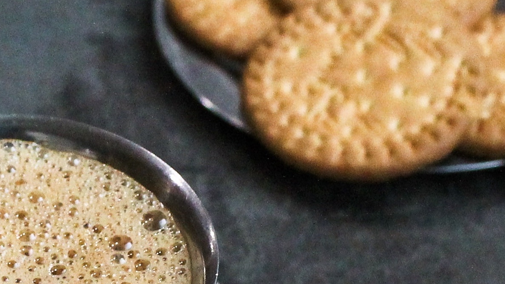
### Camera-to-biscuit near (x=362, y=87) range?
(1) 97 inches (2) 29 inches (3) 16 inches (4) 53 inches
(3)

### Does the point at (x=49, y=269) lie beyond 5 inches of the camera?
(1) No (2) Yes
(2)

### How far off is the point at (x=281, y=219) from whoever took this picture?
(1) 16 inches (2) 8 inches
(1)

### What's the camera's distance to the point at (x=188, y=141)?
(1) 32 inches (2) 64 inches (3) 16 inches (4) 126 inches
(3)

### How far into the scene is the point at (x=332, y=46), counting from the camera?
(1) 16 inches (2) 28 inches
(1)

